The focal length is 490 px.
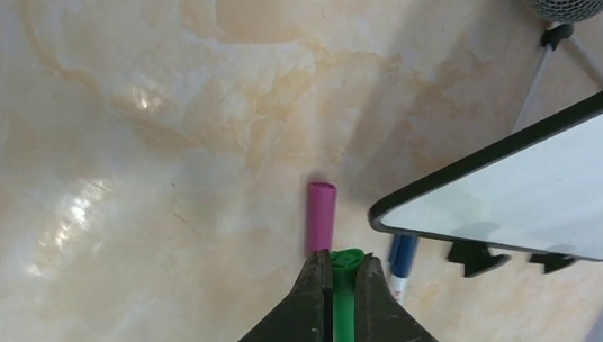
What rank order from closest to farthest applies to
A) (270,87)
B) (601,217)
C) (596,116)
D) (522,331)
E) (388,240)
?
(596,116), (270,87), (388,240), (601,217), (522,331)

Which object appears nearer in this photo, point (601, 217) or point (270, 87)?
point (270, 87)

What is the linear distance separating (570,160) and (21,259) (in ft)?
0.647

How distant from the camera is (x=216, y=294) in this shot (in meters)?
0.205

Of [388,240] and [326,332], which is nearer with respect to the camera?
[326,332]

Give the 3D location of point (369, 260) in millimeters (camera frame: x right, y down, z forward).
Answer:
(20, 26, 140)

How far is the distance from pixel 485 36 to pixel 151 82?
0.182 meters

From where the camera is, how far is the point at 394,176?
0.827 ft

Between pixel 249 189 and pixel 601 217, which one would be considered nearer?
pixel 249 189

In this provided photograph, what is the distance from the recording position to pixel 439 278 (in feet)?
1.064

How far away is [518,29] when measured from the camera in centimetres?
27.5

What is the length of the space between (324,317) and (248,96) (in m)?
0.105

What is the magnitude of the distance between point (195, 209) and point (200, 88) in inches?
1.78

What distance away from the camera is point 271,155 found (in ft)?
0.648

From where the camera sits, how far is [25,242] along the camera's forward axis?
0.151 m

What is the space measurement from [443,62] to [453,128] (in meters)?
0.043

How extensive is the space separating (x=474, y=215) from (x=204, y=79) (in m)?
0.145

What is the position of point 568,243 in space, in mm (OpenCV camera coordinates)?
(200, 54, 343)

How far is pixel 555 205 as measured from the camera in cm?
24.6

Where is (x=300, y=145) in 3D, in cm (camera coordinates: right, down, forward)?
(0.0, -1.0, 20.5)

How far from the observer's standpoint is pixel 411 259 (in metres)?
0.273

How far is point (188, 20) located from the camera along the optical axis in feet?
0.520

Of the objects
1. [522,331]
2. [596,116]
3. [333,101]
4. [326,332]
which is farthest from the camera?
[522,331]
